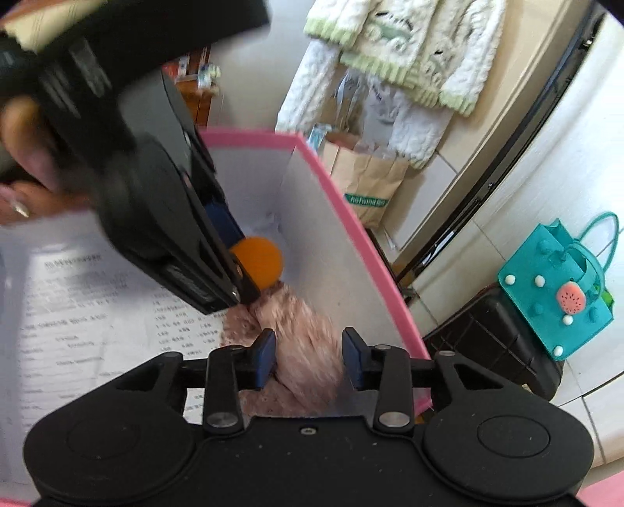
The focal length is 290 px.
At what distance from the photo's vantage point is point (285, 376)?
0.538 ft

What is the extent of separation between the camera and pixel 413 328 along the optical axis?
0.459 ft

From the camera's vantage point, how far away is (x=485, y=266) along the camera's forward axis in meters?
0.80

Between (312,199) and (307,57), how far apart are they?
69.0 centimetres

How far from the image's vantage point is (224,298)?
134 mm

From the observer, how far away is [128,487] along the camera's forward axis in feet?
0.10

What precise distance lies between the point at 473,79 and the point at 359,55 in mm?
357

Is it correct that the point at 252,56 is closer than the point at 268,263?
No

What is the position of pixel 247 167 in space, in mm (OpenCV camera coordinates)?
(-48, -82, 218)

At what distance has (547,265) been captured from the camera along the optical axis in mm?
483

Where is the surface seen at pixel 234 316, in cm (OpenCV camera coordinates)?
(-5.7, 3.5, 21.9)

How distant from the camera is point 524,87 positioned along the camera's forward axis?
0.58m

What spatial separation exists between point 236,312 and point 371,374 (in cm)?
14.5

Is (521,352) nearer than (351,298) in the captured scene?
No

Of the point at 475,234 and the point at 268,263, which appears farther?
the point at 475,234

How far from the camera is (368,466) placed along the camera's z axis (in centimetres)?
4.3

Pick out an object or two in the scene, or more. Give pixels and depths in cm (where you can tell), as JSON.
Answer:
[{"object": "blurred cloth", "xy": [303, 336]}, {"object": "sponge", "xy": [259, 260], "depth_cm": 20.0}]

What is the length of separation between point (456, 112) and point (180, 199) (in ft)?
3.49
